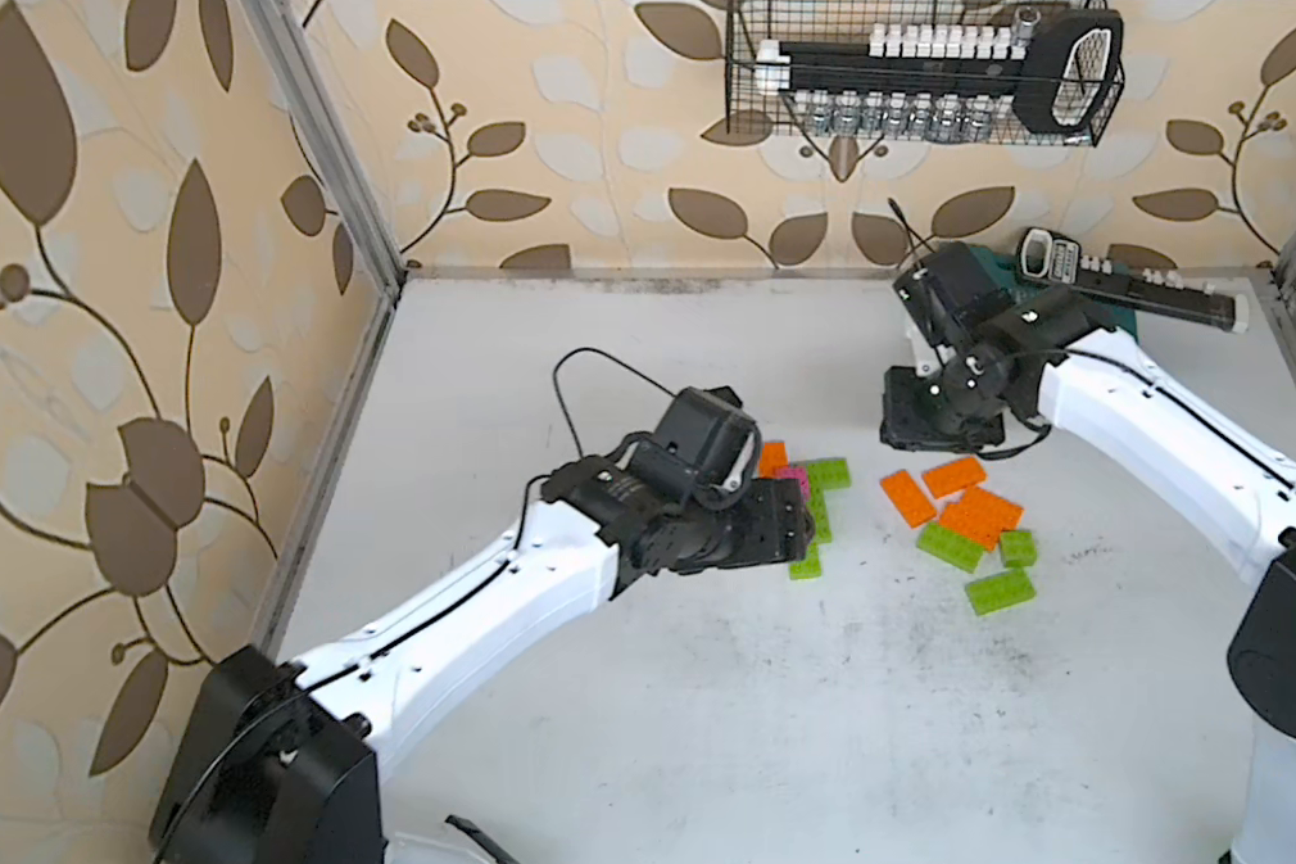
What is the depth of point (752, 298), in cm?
121.8
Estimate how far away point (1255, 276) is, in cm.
124.8
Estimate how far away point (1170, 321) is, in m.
1.122
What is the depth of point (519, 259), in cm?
125.2
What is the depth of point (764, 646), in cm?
91.7
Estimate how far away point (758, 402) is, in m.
0.802
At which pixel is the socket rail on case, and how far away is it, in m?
(1043, 256), 1.161 m
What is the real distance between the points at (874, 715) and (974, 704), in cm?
9.4
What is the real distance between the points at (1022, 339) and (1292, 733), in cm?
27.2
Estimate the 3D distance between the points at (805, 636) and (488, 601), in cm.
47.6
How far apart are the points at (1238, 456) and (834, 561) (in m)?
0.507
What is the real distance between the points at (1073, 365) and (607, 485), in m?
0.304
